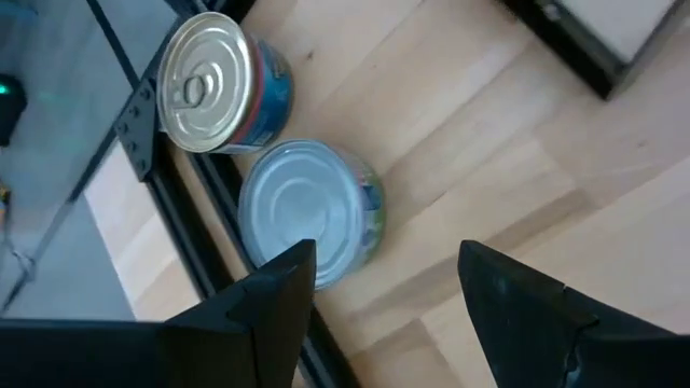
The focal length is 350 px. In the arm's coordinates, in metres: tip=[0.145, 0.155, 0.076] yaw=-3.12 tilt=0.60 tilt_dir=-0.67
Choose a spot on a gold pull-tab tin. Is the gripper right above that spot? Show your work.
Gold pull-tab tin: pixel (210, 84)
Spot straight below the gripper: (445, 235)
Gap right in the image ≈ -0.130 m
Gap up in the image ≈ 0.091 m
Image right, in the arm's axes = (cos(yaw), sin(yaw)) = (cos(-3.12), sin(-3.12)) = (-1.000, -0.022)
Image up, in the arm's axes = (-sin(yaw), cos(yaw)) = (0.022, -1.000)
Move = gap right · image right + gap up · image up = -0.130 · (-1.000, -0.022) + 0.091 · (0.022, -1.000) = (0.132, -0.088) m
New position = tip + move = (0.145, 0.155) + (0.132, -0.088) = (0.277, 0.067) m
Length of the move = √(0.132² + (-0.088)²) = 0.159 m
Lined up (within 0.02 m)? 0.159 ≥ 0.02, so no
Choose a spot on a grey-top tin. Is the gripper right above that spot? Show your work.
Grey-top tin: pixel (307, 211)
Spot straight below the gripper: (445, 235)
Gap right in the image ≈ -0.064 m
Gap up in the image ≈ 0.013 m
Image right, in the arm's axes = (cos(yaw), sin(yaw)) = (cos(-3.12), sin(-3.12)) = (-1.000, -0.022)
Image up, in the arm's axes = (-sin(yaw), cos(yaw)) = (0.022, -1.000)
Move = gap right · image right + gap up · image up = -0.064 · (-1.000, -0.022) + 0.013 · (0.022, -1.000) = (0.064, -0.012) m
New position = tip + move = (0.145, 0.155) + (0.064, -0.012) = (0.209, 0.143) m
Length of the move = √(0.064² + (-0.012)²) = 0.065 m
Lined up (within 0.02 m)? 0.065 ≥ 0.02, so no
